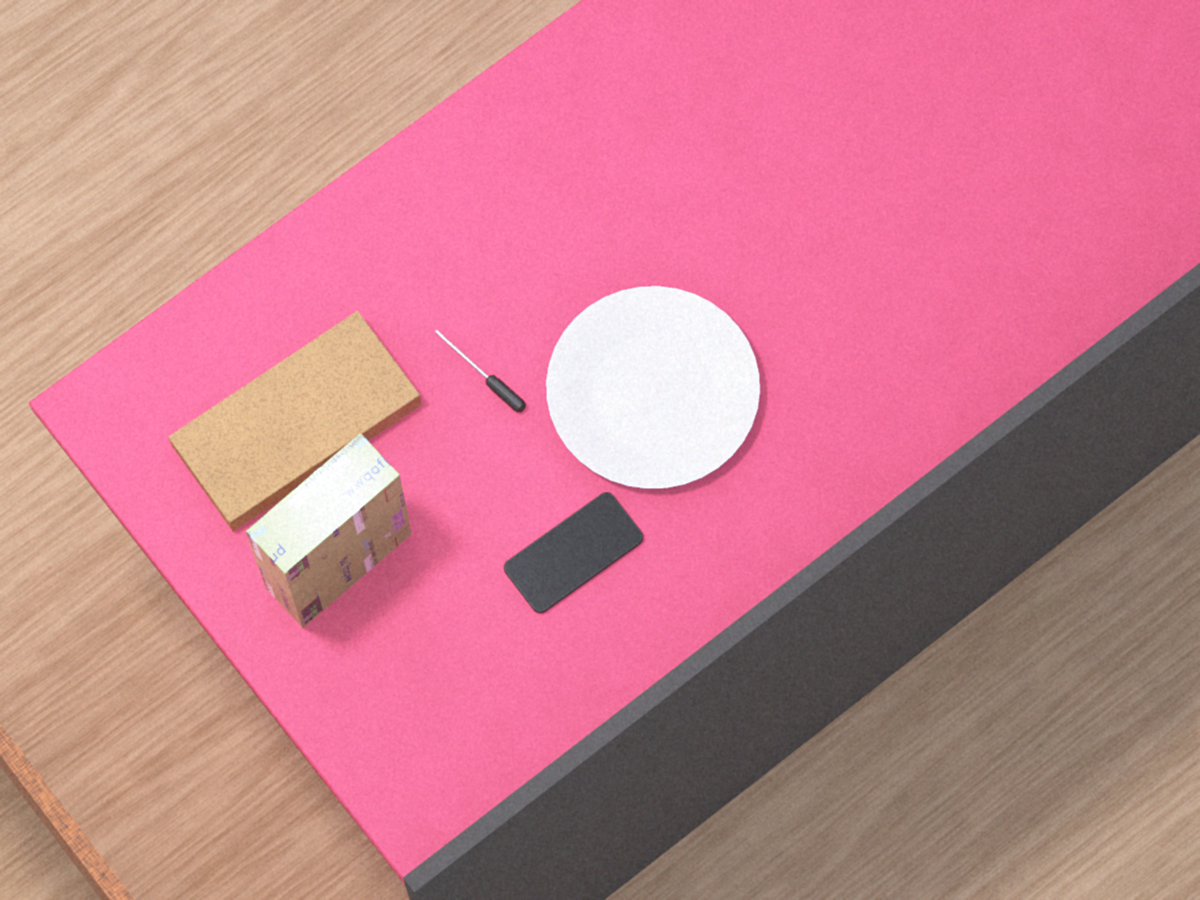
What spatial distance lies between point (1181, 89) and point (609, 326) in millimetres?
725

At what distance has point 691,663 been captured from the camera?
4.077 m

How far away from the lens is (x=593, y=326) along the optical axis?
433.9cm

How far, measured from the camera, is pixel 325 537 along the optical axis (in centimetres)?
405.2

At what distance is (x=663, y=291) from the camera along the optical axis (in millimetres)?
4344

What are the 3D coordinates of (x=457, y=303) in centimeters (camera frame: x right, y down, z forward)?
(-16.3, -16.7, 436.7)

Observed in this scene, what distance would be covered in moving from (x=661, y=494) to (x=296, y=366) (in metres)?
0.435

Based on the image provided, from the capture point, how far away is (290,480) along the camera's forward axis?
4265 mm

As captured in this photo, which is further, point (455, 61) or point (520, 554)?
point (455, 61)

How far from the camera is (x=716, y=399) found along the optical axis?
4.322m

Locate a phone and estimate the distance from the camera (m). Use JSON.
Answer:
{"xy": [573, 552], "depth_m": 4.266}

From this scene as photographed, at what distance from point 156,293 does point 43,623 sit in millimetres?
471

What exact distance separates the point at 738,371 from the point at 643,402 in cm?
11.3

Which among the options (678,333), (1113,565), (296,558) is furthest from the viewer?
(1113,565)

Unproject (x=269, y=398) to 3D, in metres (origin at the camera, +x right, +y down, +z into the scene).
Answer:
(-0.371, -0.058, 4.295)

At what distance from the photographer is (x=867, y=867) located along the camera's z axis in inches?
190.16

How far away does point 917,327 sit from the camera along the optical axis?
4352 millimetres

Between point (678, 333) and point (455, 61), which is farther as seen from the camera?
point (455, 61)
